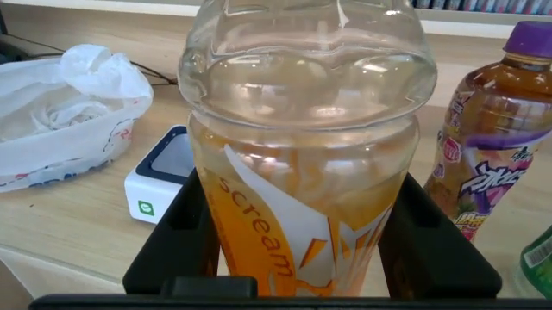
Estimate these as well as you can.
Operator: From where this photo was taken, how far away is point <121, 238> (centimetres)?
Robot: It's 27.9cm away.
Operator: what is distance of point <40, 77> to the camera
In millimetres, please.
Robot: Roughly 458mm.
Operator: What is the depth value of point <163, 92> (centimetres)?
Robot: Looks like 57.7cm.
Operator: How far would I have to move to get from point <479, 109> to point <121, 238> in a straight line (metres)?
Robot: It comes to 0.327m.
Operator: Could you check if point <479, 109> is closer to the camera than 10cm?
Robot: No
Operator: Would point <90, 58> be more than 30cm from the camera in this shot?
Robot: Yes
